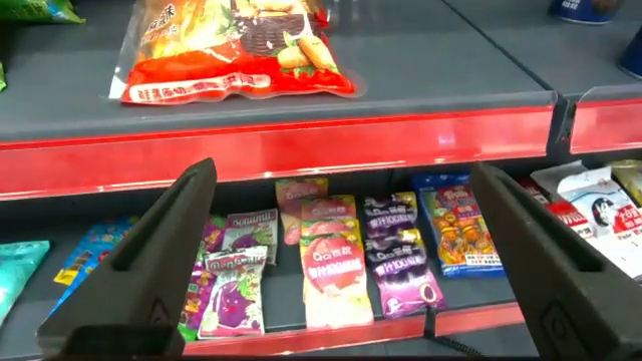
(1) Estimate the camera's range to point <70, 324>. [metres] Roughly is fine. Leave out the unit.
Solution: 0.06
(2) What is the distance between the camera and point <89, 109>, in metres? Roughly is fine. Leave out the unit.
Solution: 0.24
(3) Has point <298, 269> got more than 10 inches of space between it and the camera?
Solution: yes
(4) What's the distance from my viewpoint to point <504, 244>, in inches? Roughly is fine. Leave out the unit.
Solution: 4
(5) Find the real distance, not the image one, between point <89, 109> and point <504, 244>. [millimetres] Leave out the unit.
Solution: 278
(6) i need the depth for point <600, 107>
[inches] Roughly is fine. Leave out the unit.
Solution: 10
